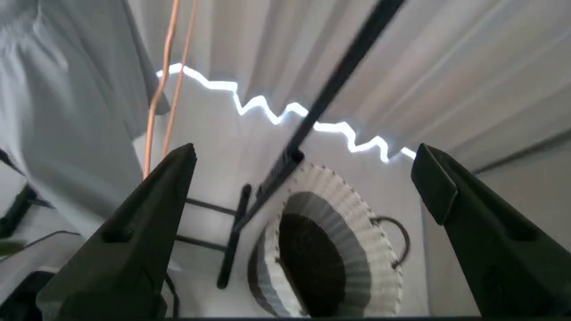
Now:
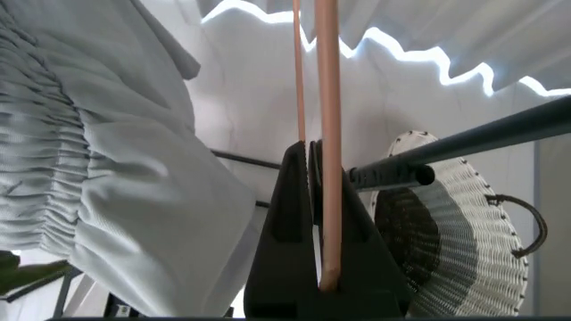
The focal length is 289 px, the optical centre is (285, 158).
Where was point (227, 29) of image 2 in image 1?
[173, 88]
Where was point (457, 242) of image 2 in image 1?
[356, 270]
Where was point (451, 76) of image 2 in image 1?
[356, 144]
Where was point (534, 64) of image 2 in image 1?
[410, 138]
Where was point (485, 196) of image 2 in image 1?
[370, 219]
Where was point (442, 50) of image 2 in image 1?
[347, 124]
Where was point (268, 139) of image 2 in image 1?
[199, 182]
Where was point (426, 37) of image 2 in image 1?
[336, 112]
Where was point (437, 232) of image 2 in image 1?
[341, 262]
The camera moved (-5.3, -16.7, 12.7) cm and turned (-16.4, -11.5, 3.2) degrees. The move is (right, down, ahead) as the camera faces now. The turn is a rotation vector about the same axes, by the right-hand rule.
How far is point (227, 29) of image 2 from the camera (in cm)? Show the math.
In image 1: (173, 88)
Lens distortion: small
With the camera's turn undone = (173, 88) rotated by (16.4, 11.5, -3.2) degrees = (221, 4)
Shift in y = 4 - 29 = -25 px
Pixels from centre = 4 - 158 = -154 px
Depth = (focal length · move down - pixels from centre · move ahead) / shift = (289 · (-16.7) - (-154) · 12.7) / (-25) = (-4826.3 - (-1955.8)) / (-25) = -2870.5 / (-25) = 114.8 cm
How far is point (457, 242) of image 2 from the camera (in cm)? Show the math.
In image 1: (356, 270)
Lens distortion: small
With the camera's turn undone = (356, 270) rotated by (16.4, 11.5, -3.2) degrees = (419, 181)
Shift in y = 181 - 242 = -61 px
Pixels from centre = 181 - 158 = 23 px
Depth = (focal length · move down - pixels from centre · move ahead) / shift = (289 · (-16.7) - 23 · 12.7) / (-61) = (-4826.3 - 292.1) / (-61) = -5118.4 / (-61) = 83.9 cm
